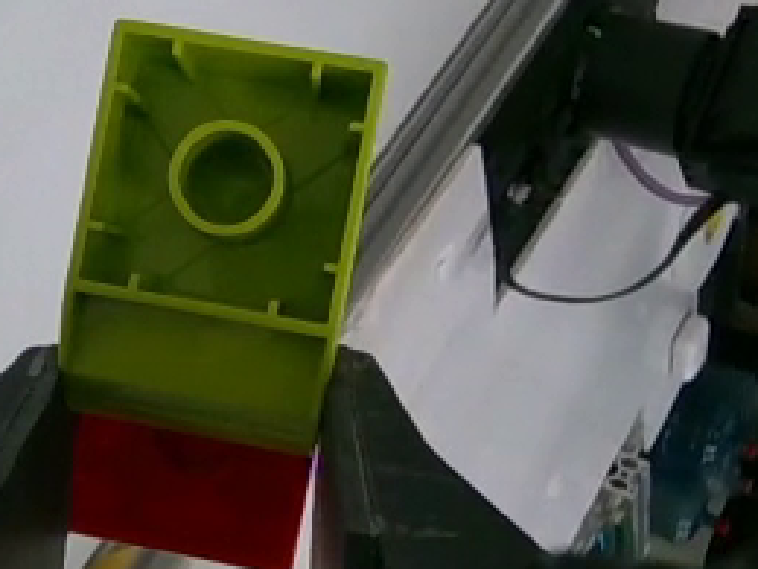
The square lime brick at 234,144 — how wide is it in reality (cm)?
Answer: 3.2
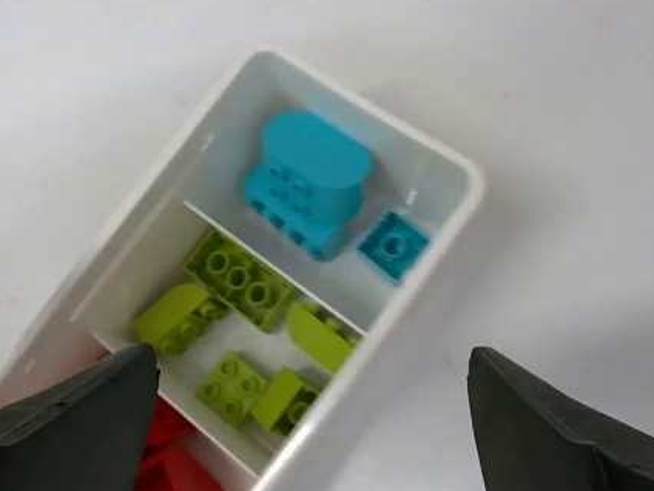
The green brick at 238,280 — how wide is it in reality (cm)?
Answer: 3.1
